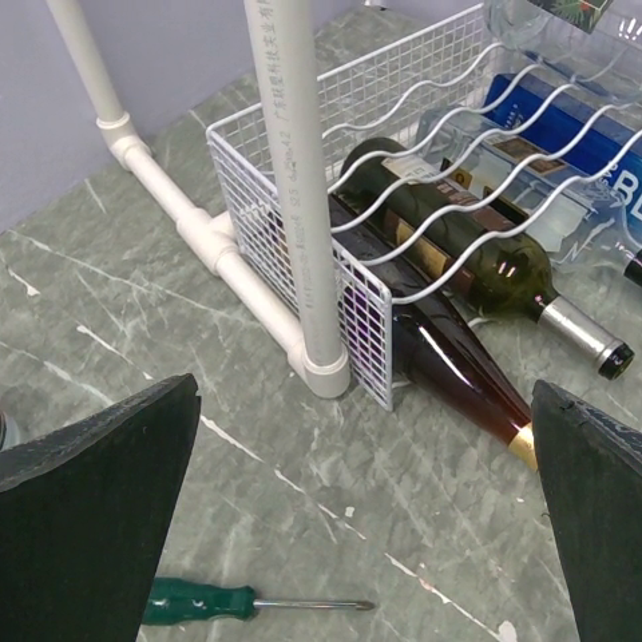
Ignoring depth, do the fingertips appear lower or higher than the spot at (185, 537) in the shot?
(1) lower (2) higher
(2)
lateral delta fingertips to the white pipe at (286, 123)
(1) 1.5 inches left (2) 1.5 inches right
(1)
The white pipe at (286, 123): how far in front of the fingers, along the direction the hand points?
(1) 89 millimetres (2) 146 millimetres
(2)
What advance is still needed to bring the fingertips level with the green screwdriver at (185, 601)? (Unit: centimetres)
0.7 centimetres
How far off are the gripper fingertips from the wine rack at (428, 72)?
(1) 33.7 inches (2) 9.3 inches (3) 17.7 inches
(3)
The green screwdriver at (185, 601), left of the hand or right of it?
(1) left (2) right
(1)
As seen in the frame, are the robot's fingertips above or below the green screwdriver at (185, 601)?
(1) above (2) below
(1)
